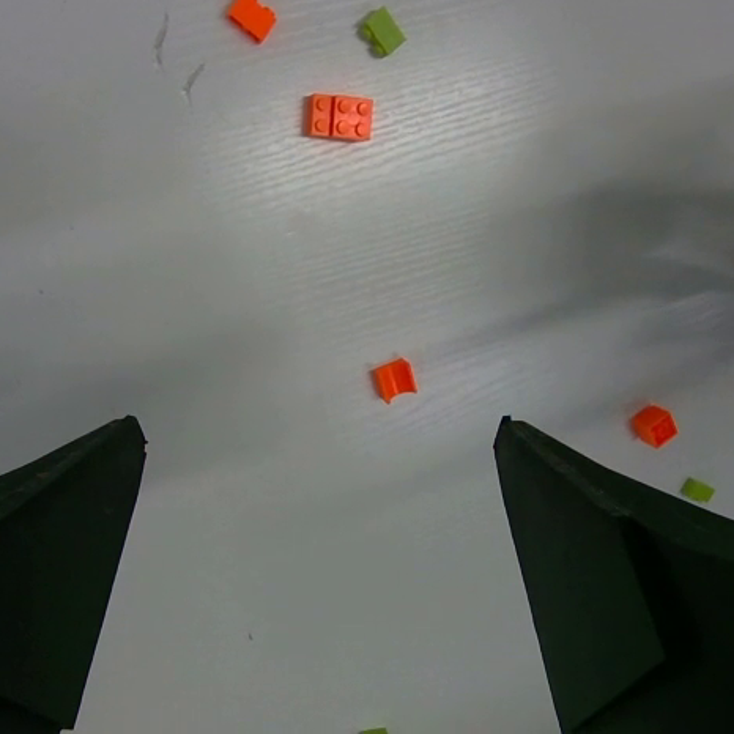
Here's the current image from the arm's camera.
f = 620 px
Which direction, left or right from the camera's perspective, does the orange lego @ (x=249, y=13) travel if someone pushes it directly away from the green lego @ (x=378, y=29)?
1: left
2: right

1

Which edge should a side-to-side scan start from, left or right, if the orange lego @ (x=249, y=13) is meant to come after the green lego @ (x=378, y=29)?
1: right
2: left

1

